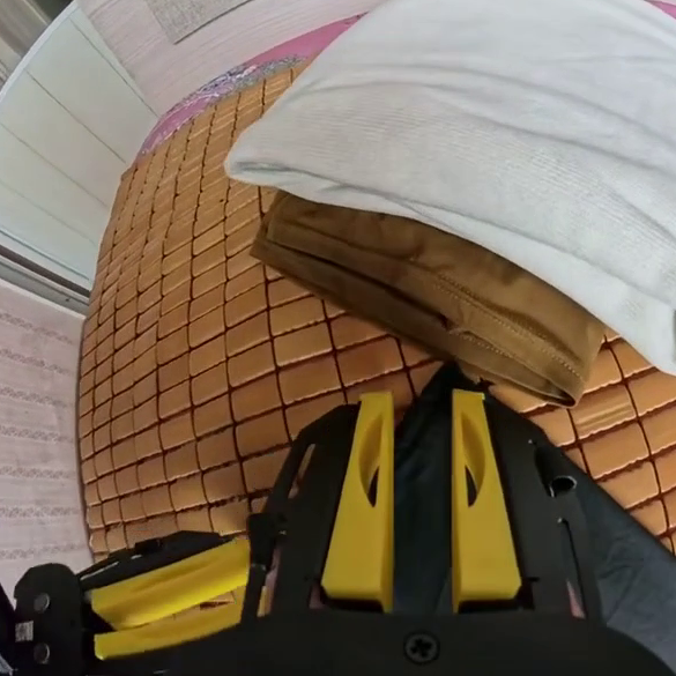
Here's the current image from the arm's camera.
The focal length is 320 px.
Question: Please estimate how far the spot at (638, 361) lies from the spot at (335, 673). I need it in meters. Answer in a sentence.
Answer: The vector from the spot at (638, 361) to the spot at (335, 673) has a length of 0.202 meters.

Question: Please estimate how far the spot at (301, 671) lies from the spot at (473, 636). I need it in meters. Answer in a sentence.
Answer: The vector from the spot at (301, 671) to the spot at (473, 636) has a length of 0.029 meters.

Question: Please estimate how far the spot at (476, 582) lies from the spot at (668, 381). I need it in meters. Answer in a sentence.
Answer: The vector from the spot at (476, 582) to the spot at (668, 381) has a length of 0.178 meters.

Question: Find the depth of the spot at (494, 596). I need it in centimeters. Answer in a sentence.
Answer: The spot at (494, 596) appears at a camera distance of 4.4 centimeters.

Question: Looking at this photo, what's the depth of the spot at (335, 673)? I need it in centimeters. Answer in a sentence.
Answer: The distance between the lens and the spot at (335, 673) is 3.3 centimeters.

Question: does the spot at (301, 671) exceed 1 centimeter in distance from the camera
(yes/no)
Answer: yes

